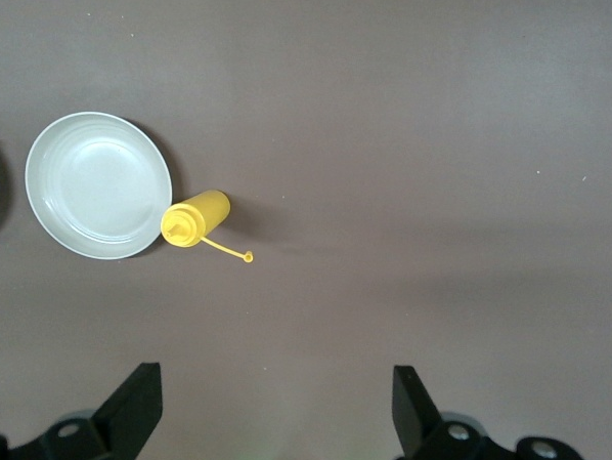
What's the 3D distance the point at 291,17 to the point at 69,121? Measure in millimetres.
316 mm.
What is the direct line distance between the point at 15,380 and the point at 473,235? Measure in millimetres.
740 mm.
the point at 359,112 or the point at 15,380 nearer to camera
The point at 359,112.
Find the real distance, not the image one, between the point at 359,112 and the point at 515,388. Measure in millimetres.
486 mm.
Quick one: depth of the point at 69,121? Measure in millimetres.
512 mm.
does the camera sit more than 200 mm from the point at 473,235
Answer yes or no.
Yes.
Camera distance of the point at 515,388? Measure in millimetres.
612 mm.
